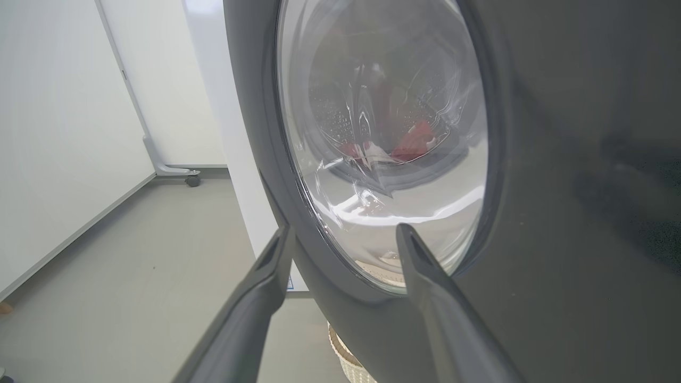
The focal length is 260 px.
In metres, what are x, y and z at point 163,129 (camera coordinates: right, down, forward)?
(-0.654, -0.218, 0.964)

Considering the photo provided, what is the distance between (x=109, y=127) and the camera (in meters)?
0.851

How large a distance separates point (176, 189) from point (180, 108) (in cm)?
35.7

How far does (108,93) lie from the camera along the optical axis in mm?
828

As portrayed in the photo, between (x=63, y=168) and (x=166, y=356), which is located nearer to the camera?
(x=166, y=356)

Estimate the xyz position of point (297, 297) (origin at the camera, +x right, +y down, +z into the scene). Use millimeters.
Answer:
(-93, 250, 597)

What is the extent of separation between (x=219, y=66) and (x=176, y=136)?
76.6cm

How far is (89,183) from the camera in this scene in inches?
31.81

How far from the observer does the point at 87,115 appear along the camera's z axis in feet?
2.540

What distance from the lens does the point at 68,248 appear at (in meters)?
0.781

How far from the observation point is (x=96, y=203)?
33.05 inches

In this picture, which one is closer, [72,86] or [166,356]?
[166,356]

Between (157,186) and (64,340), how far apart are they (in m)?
0.711

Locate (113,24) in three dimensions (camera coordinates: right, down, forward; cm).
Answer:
(-70.3, -51.3, 77.9)

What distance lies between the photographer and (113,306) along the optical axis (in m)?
0.597

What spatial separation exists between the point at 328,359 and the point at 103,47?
3.589ft

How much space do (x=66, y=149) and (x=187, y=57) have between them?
44.0cm

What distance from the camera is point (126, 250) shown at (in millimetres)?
766

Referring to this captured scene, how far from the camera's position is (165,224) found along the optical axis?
2.880 ft

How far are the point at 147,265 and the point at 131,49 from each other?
0.684m

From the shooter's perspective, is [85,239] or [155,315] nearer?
[155,315]
